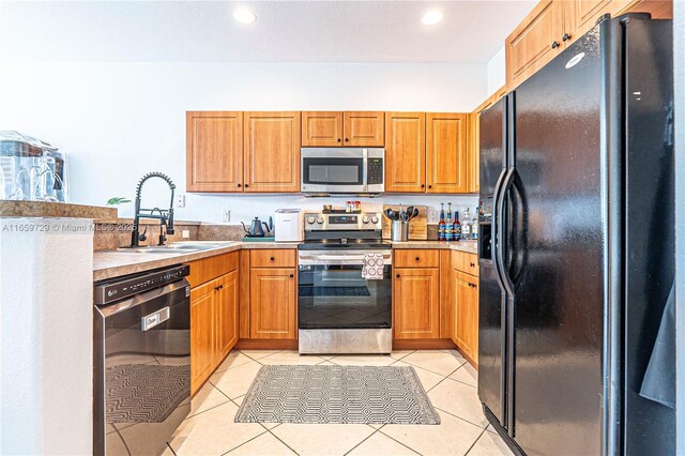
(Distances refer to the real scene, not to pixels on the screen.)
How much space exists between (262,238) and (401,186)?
1.38 meters

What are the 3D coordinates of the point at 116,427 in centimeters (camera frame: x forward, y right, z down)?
(100, -74, 65)

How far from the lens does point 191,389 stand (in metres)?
1.60

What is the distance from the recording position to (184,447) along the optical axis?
4.67 ft

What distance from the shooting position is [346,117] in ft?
9.14

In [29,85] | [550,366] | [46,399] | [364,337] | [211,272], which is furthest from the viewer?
[29,85]

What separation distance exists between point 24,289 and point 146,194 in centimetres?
270

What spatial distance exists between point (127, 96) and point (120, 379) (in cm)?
311

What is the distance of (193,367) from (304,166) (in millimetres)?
1769

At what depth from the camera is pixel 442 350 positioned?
100 inches

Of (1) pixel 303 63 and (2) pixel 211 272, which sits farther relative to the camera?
(1) pixel 303 63

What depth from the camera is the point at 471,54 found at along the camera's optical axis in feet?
9.56

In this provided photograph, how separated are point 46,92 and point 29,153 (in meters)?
0.94

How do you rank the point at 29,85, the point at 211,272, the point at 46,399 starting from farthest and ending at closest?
the point at 29,85, the point at 211,272, the point at 46,399

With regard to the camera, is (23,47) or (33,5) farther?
(23,47)

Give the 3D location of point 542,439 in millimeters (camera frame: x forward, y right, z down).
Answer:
(1089, 704, 745)

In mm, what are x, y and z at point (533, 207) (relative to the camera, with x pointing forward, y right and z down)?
(1142, 706, -77)

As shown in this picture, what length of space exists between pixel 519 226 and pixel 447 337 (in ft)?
5.18

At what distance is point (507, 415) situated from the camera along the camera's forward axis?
133 cm

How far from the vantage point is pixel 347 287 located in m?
2.44

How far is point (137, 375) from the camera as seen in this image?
110 centimetres

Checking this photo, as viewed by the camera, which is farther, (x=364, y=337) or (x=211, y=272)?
(x=364, y=337)

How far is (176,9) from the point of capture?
2.28 metres
